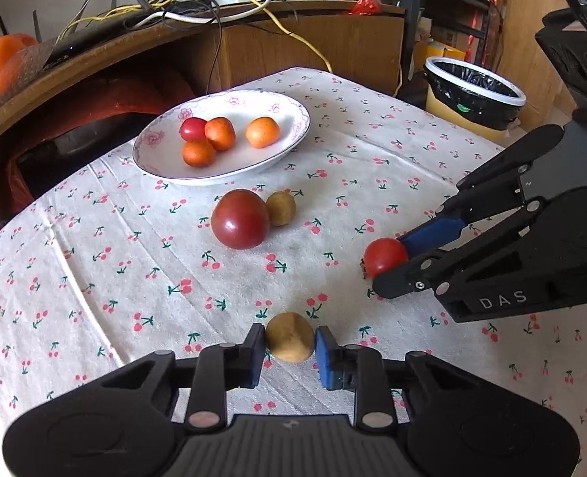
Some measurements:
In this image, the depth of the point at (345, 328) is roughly 17 cm.
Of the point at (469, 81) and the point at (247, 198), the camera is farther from the point at (469, 81).
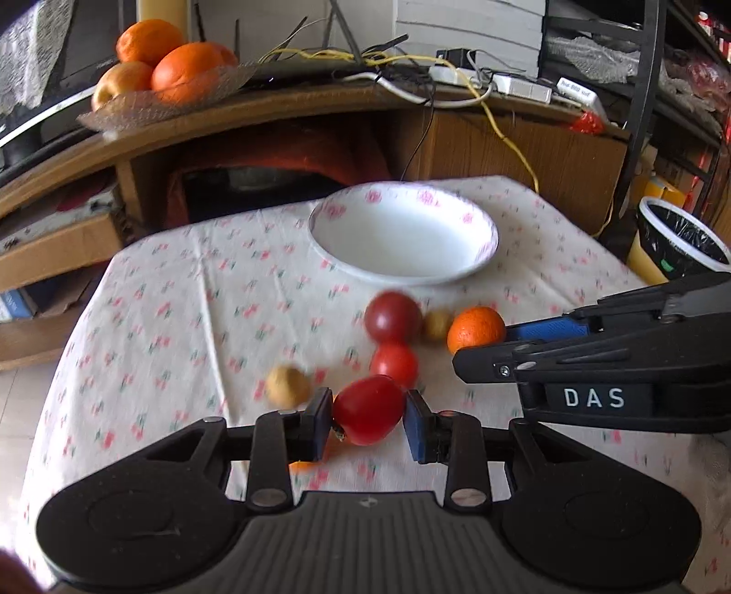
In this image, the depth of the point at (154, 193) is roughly 38 cm.
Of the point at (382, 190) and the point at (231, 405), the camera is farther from the point at (382, 190).
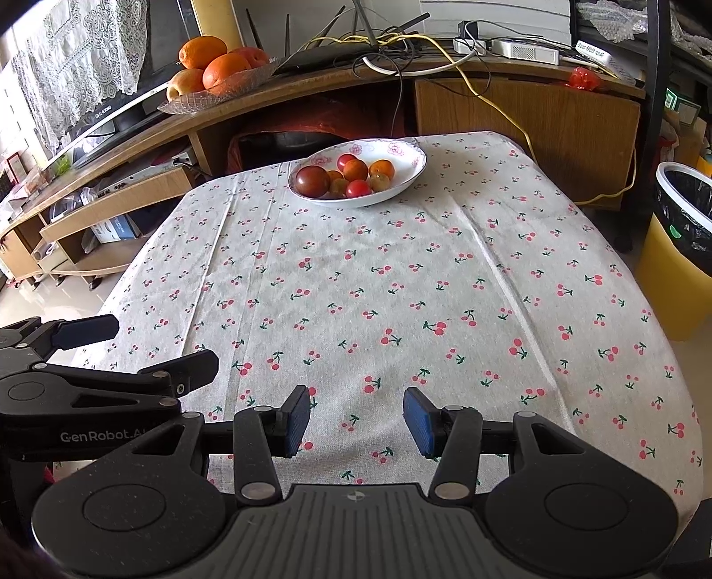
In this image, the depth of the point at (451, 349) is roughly 24 cm.
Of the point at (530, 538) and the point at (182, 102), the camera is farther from the point at (182, 102).
